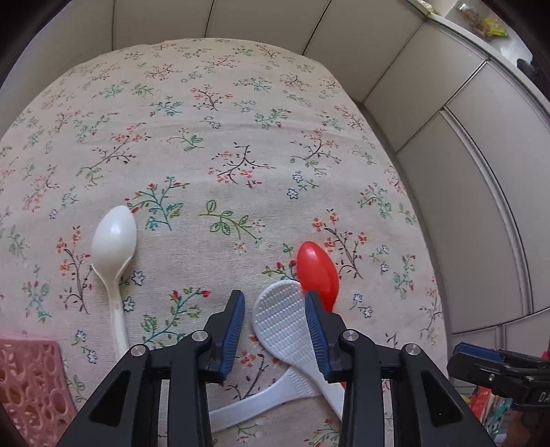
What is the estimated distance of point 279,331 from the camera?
124mm

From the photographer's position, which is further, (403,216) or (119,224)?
(403,216)

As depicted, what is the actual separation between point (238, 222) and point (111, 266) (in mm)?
89

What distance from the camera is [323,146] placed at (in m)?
0.209

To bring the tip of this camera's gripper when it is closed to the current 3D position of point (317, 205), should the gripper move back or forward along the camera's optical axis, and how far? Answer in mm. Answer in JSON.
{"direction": "forward", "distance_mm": 40}

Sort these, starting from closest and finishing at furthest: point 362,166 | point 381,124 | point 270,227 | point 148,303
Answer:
point 148,303
point 270,227
point 362,166
point 381,124

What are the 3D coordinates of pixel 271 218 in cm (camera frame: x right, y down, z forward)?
(-0.4, -1.6, 15.3)

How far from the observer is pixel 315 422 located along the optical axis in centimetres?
10.7

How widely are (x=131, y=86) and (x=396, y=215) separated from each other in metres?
0.358

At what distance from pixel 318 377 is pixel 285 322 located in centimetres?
4.6

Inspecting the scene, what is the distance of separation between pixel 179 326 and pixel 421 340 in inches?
8.46

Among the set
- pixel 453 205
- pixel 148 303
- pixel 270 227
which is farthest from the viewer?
pixel 453 205

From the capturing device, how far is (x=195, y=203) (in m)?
0.140

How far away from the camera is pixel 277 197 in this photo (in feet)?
0.528

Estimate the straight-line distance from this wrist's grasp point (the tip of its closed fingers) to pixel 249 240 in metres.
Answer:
0.041

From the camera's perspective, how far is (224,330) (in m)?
0.082

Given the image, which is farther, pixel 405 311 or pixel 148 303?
pixel 405 311

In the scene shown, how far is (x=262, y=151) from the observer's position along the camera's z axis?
0.179 metres

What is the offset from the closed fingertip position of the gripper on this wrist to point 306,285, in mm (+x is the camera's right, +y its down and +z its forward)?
(19, -7, 3)

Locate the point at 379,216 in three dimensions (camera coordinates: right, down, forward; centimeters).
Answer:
(10.2, -2.5, 19.1)

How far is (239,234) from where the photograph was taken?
141 mm

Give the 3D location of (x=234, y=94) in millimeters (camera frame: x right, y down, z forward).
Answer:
(-50, -176, 205)

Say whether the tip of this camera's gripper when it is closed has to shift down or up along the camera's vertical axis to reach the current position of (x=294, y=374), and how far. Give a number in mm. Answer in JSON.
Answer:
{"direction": "down", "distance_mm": 50}

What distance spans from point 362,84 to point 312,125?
2.936 feet

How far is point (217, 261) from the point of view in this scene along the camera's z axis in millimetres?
130

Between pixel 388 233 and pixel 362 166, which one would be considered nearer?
pixel 388 233

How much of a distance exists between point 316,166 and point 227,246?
11.7 centimetres
